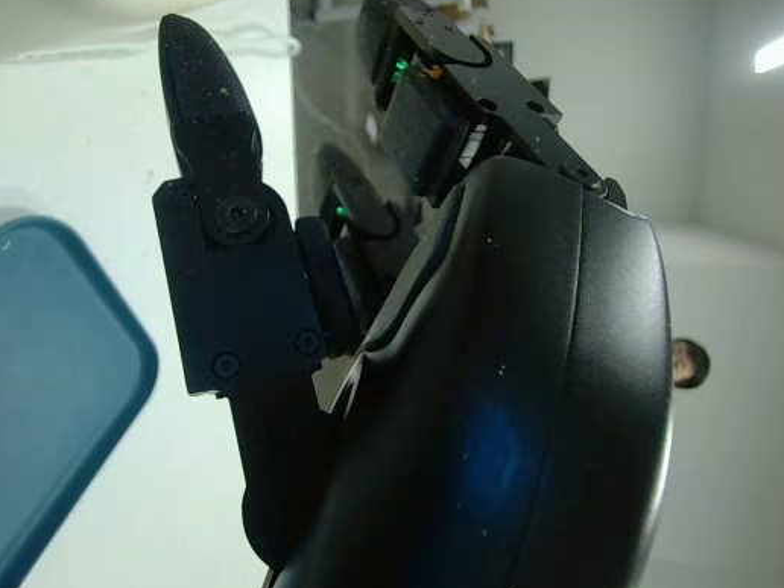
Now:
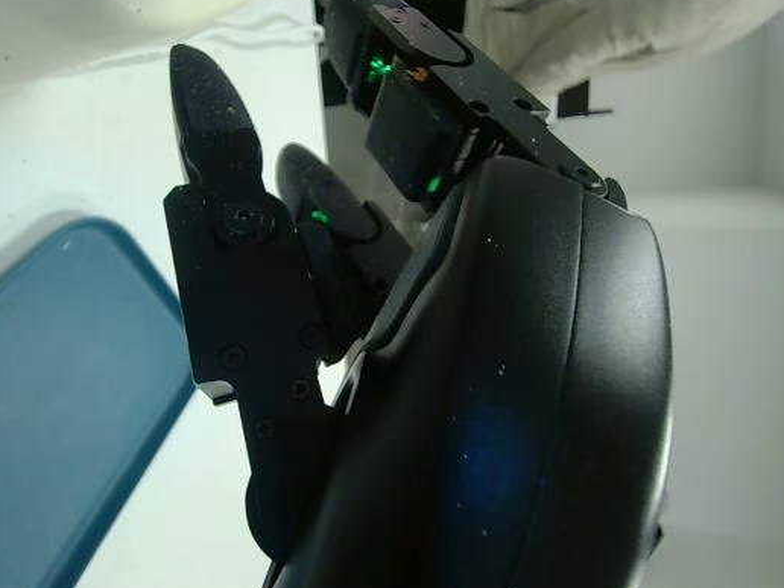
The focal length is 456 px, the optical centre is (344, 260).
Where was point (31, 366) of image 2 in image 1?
out of view
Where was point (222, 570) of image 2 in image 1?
out of view
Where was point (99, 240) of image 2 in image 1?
[44, 241]
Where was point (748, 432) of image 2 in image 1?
[685, 458]
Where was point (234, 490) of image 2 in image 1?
[179, 515]
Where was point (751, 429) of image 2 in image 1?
[688, 455]
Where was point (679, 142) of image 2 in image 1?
[628, 179]
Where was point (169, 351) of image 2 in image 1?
[116, 364]
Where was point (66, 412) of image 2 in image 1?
out of view
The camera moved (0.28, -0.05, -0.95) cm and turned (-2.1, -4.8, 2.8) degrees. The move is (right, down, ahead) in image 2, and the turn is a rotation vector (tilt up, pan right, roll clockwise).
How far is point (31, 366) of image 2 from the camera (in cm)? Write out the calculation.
In image 1: out of view, so can't triangulate
Estimated depth ≈ 26.4 cm
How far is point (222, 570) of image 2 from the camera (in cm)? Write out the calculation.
In image 1: out of view, so can't triangulate
Estimated depth ≈ 43.7 cm
